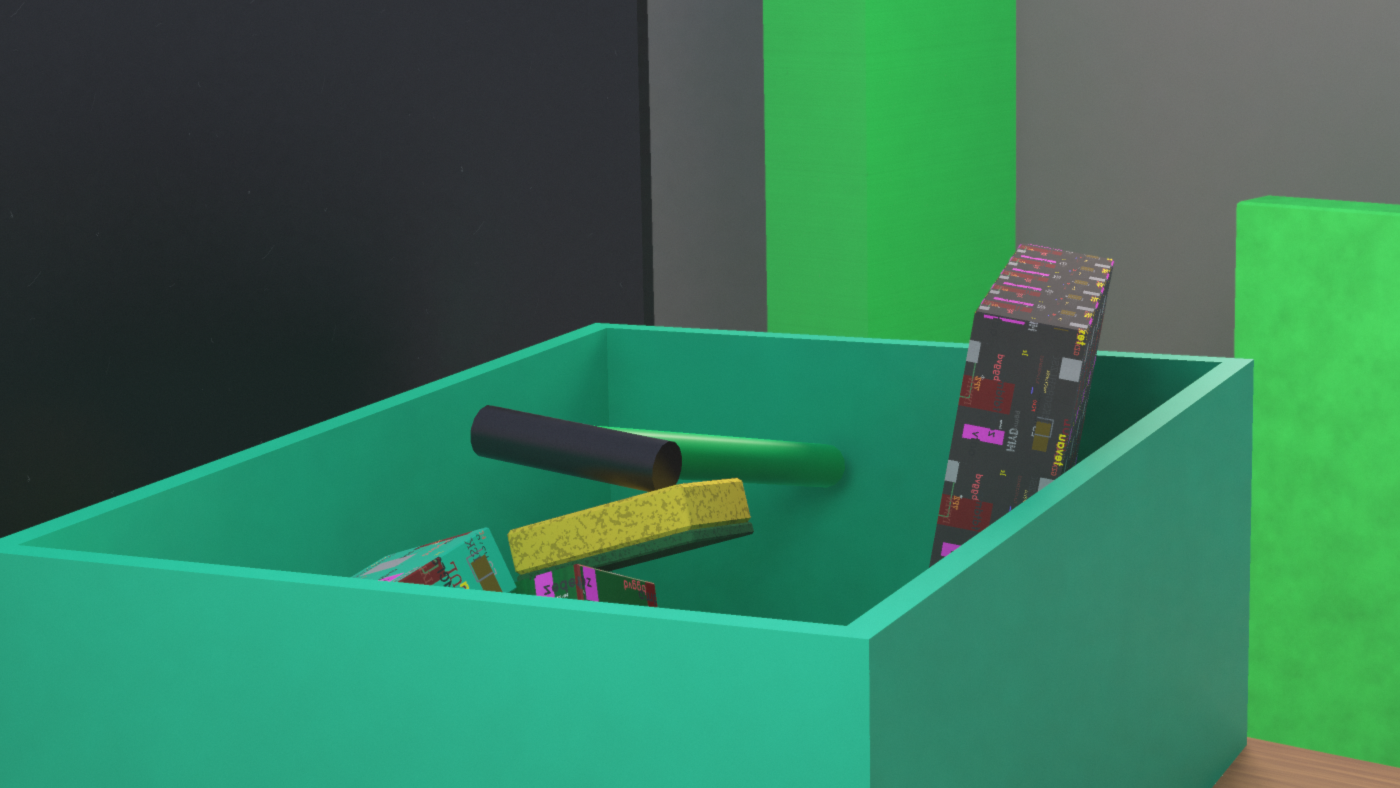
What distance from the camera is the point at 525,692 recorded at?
1.113 m

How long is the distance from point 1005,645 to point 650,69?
3.973 metres

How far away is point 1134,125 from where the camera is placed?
4.896 meters

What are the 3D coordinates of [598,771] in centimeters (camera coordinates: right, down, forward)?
(-3.9, 14.4, 110.6)

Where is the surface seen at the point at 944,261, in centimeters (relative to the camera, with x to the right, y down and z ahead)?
(37.4, -20.2, 443.5)

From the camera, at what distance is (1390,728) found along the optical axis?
13.743ft

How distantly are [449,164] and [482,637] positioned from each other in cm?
71.8

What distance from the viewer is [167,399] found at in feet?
5.550

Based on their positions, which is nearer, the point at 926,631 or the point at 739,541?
the point at 926,631

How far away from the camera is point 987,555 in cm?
117.3

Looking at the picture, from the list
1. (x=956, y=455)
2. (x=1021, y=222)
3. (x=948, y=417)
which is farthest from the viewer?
(x=1021, y=222)

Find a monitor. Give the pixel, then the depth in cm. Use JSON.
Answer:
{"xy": [295, 216], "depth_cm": 172.8}

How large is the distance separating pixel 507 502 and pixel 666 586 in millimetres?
158

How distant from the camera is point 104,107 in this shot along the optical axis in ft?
5.385

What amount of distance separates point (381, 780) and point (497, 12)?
758 millimetres

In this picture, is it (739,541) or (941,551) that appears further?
(739,541)

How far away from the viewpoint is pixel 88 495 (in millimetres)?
1668

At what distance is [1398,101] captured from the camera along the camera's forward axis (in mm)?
4769
